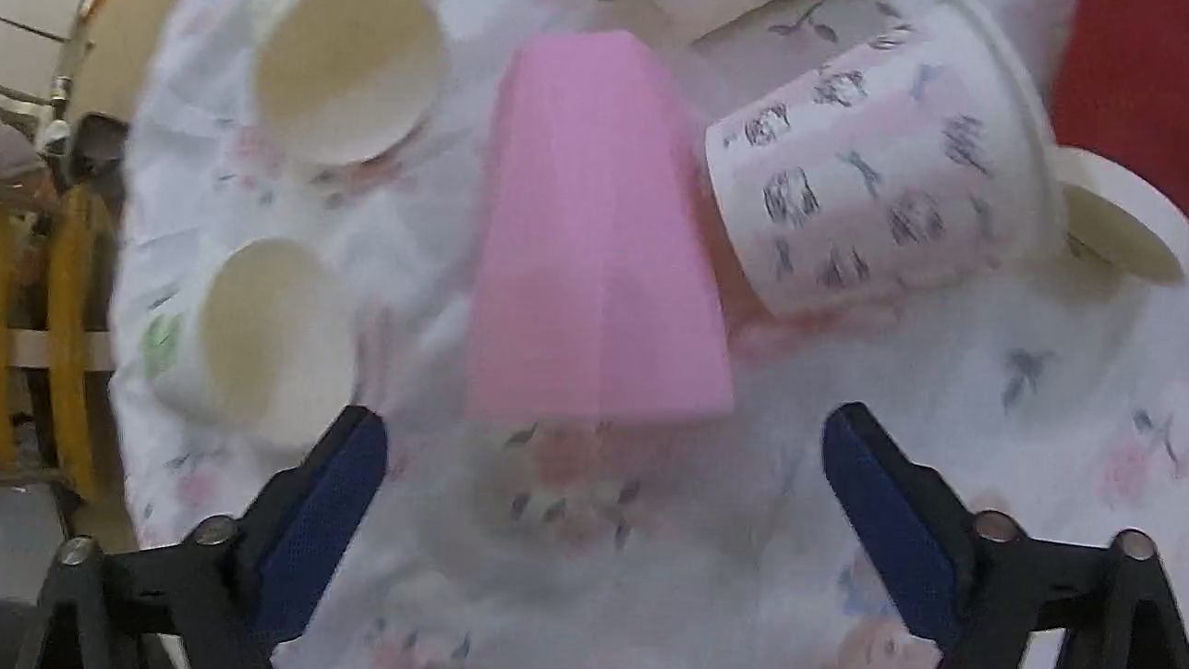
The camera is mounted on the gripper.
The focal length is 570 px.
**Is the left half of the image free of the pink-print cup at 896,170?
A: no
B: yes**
B: yes

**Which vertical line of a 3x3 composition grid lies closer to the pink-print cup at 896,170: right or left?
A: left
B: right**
B: right

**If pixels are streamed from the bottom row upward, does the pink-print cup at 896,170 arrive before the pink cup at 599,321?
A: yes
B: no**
B: no

